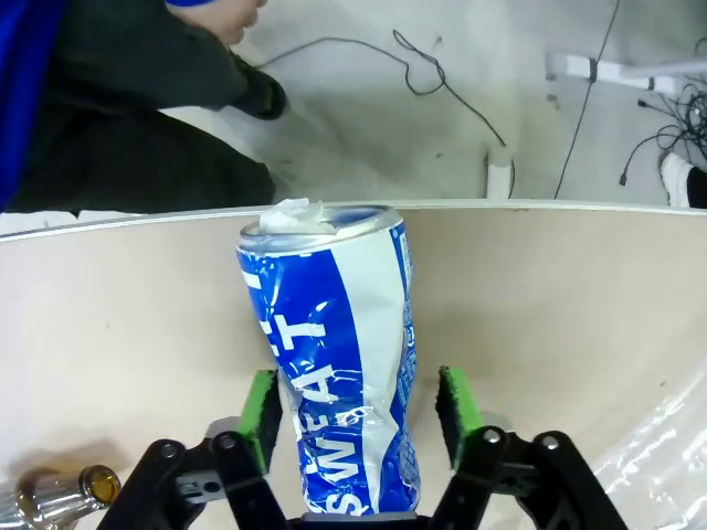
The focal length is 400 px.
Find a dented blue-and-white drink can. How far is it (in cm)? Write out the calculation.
Pixel: (333, 366)
Opposite edges: (275, 360), (416, 353)
Size in the image = sqrt((416 - 275)**2 + (360 - 353)**2) = 141 px
True size ~ 4.4 cm
Depth = focal length * true size / size in the image = 400 * 4.4 / 141 = 12.5 cm
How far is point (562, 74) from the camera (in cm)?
83.3
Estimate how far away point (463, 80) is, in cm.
85.5
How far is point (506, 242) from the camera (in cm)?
15.0
